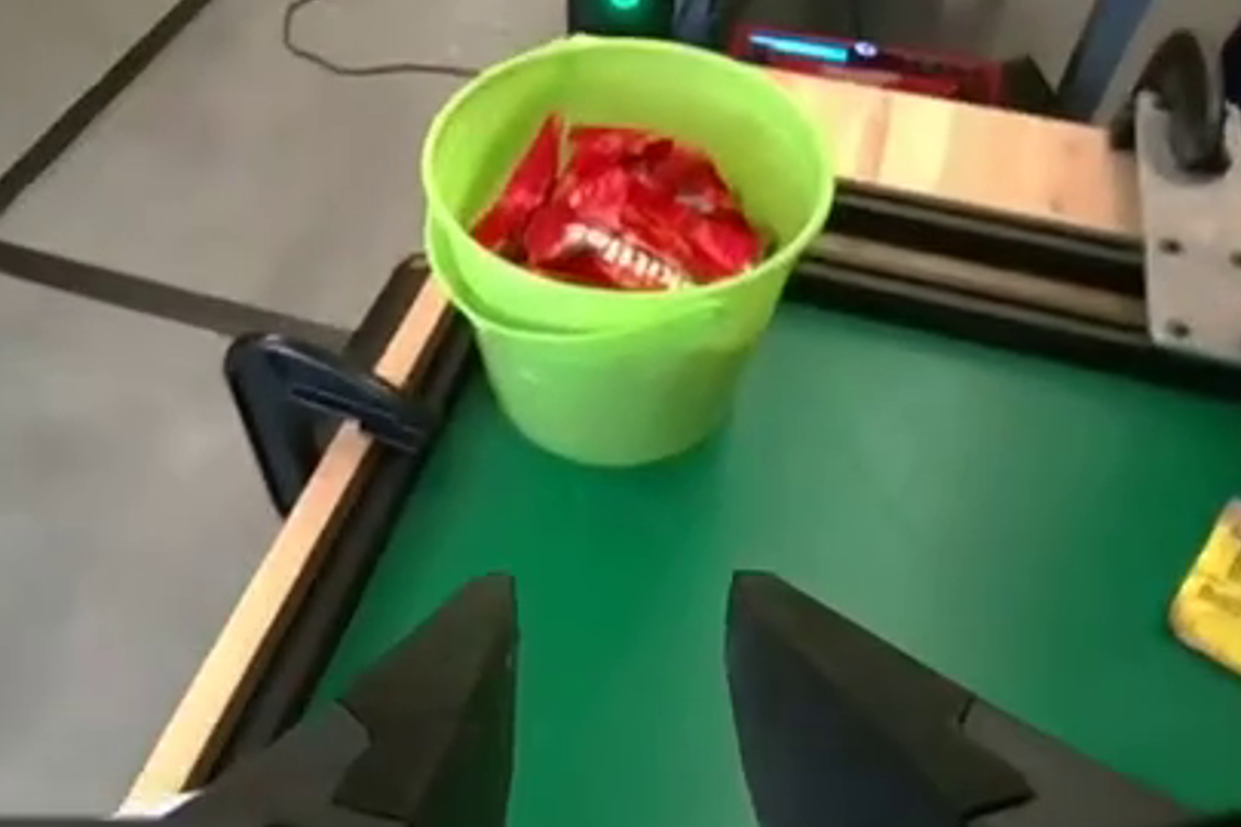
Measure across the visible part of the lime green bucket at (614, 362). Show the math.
True size ~ 16.0 cm
Opposite edges: (506, 414), (690, 51)
Size in the image = sqrt((690 - 506)**2 + (414 - 51)**2) = 407 px
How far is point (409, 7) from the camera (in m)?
2.178
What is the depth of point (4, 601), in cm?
133.6
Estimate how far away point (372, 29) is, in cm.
213.2
